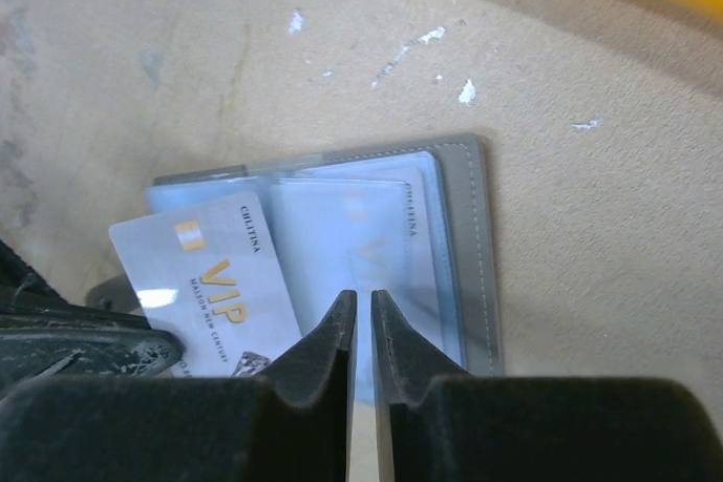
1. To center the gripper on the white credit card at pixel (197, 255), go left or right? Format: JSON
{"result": "left"}
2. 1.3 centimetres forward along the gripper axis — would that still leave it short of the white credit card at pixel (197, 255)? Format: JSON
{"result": true}
